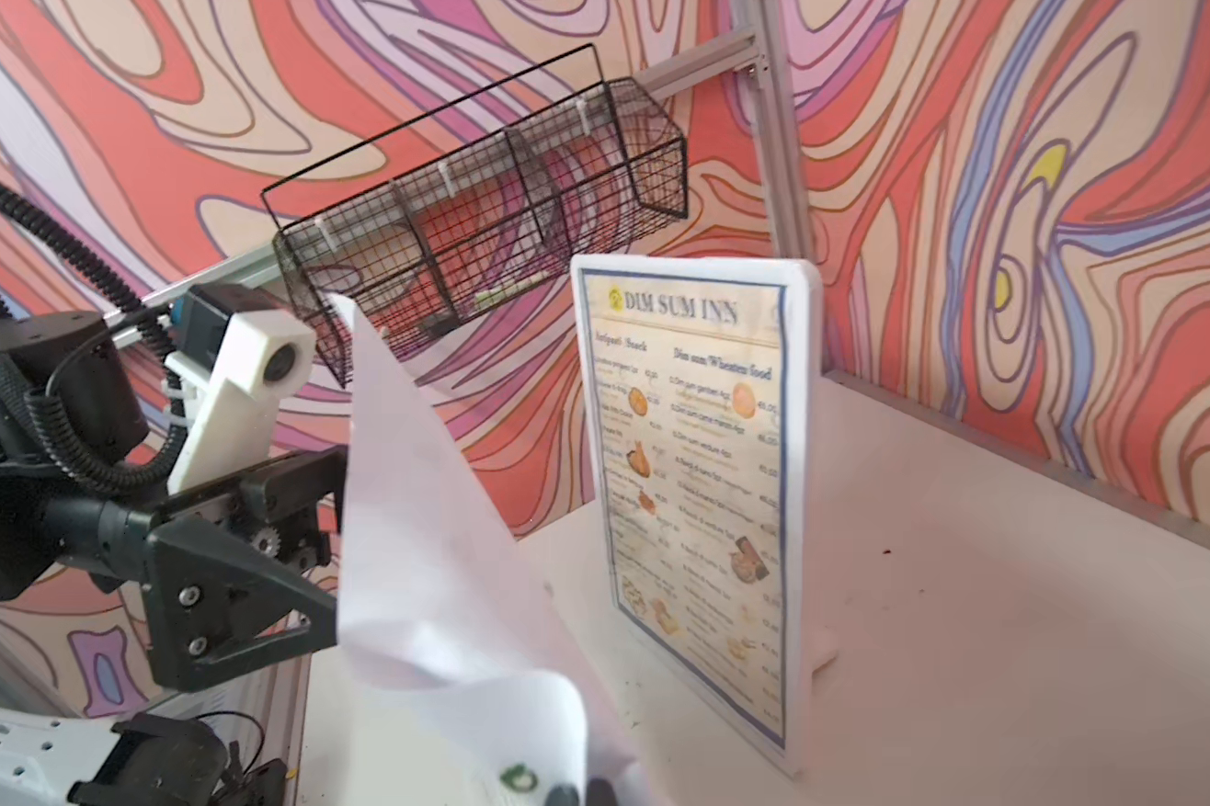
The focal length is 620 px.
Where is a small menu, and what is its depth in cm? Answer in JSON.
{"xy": [681, 344], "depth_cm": 39.1}
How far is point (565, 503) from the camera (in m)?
0.830
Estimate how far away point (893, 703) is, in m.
0.431
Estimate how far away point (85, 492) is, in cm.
27.5
